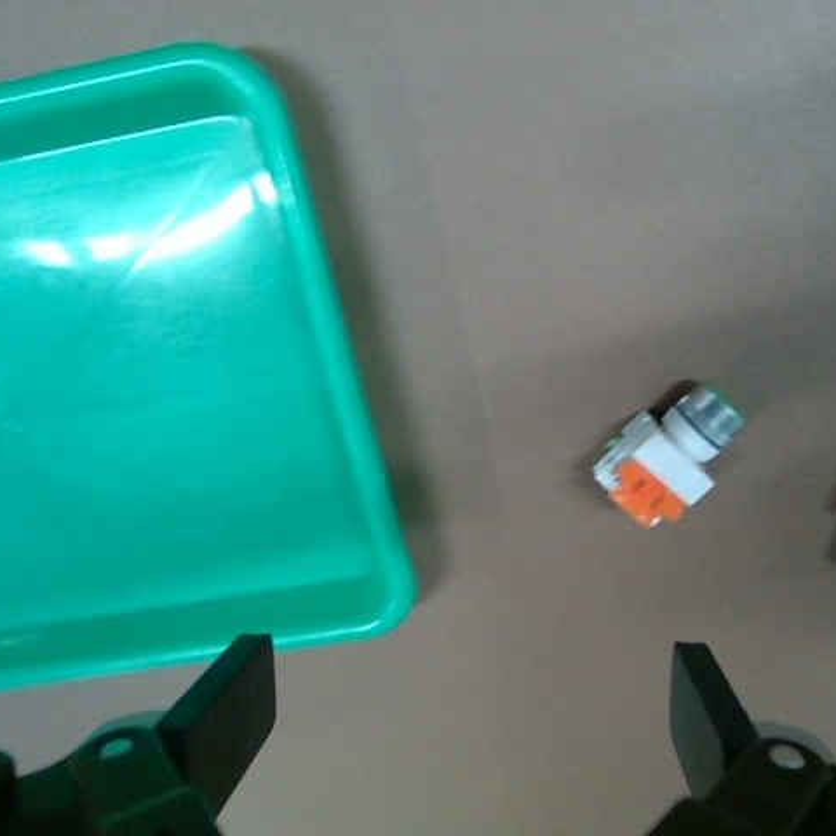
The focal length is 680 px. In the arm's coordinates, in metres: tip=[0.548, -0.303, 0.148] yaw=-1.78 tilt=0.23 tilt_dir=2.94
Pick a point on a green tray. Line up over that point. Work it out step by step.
Green tray: at (171, 492)
Spot straight below the gripper: (492, 454)
Offset right in the picture ≈ -0.152 m
Offset up in the picture ≈ -0.016 m
Picture right, in the arm's axes = (cos(yaw), sin(yaw)) = (cos(-1.78), sin(-1.78)) = (-0.208, -0.978)
Picture up, in the arm's axes = (-sin(yaw), cos(yaw)) = (0.978, -0.208)
Move = offset right × picture right + offset up × picture up = -0.152 × (-0.208, -0.978) + (-0.016) × (0.978, -0.208) = (0.016, 0.152) m
Target = tip + move = (0.548, -0.303) + (0.016, 0.152) = (0.564, -0.151) m
Length of the move = √(0.016² + 0.152²) = 0.153 m
Lined up already (within 0.02 m)? 0.153 ≥ 0.02, so no
